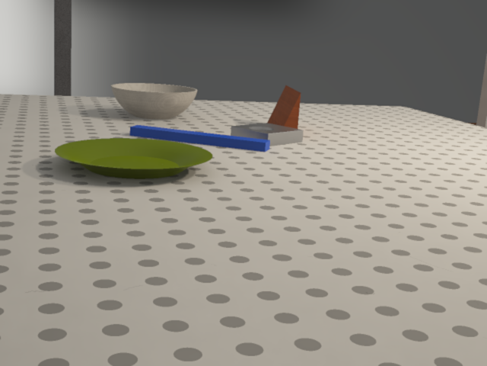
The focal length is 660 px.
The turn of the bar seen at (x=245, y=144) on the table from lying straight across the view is 17°.
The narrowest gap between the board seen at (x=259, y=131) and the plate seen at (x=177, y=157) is 164 mm.
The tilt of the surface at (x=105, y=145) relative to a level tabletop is 22°.
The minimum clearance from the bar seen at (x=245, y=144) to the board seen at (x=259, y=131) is 19 mm.
